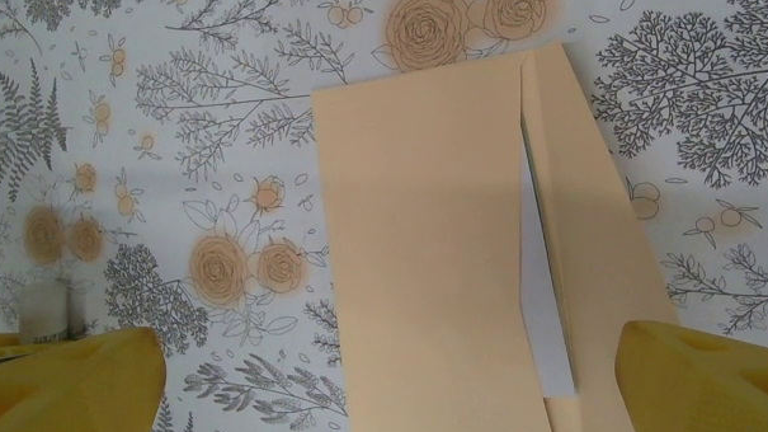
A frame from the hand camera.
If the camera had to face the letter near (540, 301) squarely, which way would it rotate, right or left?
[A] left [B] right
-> [B]
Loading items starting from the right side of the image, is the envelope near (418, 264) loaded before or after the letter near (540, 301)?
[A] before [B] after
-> [B]
